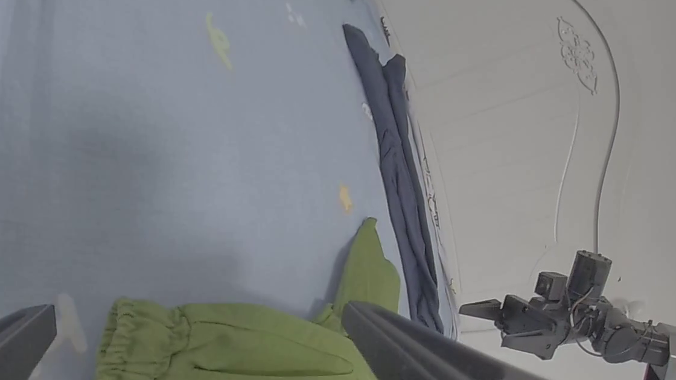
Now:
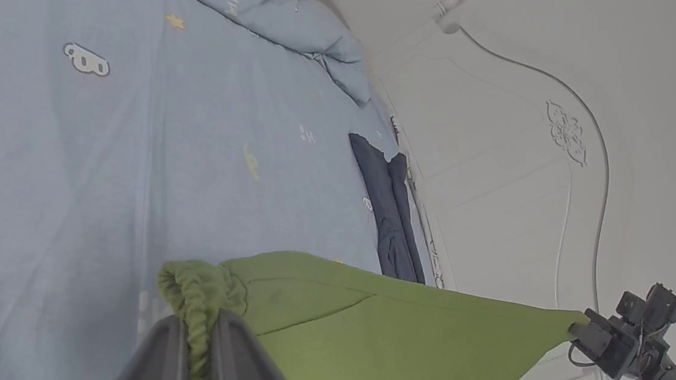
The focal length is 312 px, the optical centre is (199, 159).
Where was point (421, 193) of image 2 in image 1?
[414, 104]
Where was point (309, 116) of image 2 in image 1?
out of view
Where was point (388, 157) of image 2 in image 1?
[383, 60]
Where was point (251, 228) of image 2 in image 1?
[222, 148]
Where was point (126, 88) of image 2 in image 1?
out of view
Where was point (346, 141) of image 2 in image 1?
[340, 33]
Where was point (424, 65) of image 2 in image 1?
out of view
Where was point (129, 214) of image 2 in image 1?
out of view
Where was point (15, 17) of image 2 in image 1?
out of view
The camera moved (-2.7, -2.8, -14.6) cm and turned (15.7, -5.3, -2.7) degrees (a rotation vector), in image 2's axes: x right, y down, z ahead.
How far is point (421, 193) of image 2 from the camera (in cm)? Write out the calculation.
In image 1: (414, 104)
Lens distortion: too large to triangulate
Estimated depth ≈ 93.2 cm
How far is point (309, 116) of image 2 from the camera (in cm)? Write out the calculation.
In image 1: out of view, so can't triangulate
Estimated depth ≈ 60.0 cm
